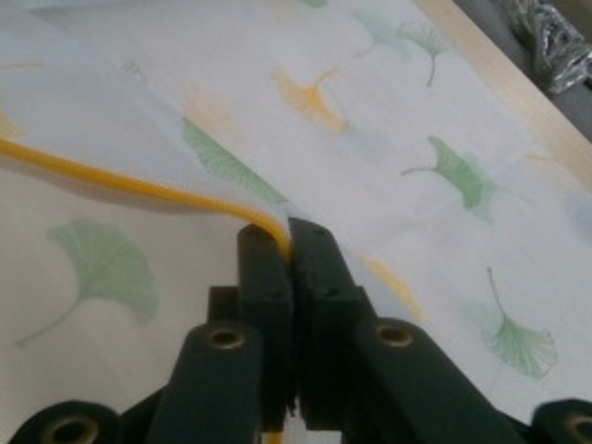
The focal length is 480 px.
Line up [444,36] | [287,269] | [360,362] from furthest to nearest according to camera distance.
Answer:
[444,36]
[287,269]
[360,362]

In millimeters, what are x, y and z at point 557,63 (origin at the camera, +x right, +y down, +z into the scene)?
(926, -567, 1848)

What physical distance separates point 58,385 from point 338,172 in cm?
18.1

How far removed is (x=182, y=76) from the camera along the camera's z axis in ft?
0.86

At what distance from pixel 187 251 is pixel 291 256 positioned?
12.7 centimetres

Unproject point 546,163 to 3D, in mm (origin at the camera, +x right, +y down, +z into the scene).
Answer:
(180, -43, 375)

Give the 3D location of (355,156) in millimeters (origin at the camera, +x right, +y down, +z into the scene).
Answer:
(34, -39, 292)

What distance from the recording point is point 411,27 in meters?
0.39

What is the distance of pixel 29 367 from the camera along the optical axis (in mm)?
164

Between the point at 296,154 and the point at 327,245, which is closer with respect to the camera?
the point at 327,245

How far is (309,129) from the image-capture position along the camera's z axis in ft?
0.94

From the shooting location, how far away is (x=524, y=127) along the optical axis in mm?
386

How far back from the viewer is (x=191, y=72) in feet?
0.88

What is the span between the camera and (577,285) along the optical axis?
322 mm

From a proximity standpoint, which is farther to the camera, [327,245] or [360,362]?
[327,245]

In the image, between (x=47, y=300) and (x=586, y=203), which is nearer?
(x=47, y=300)

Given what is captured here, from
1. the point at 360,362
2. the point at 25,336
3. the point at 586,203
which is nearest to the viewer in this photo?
the point at 360,362

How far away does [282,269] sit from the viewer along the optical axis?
8.8 centimetres

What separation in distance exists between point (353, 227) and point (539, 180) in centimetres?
17.2

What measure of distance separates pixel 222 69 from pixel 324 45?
3.39 inches

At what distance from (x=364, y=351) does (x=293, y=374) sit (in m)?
0.02

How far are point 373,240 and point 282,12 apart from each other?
17.2cm

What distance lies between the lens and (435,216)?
0.30 meters
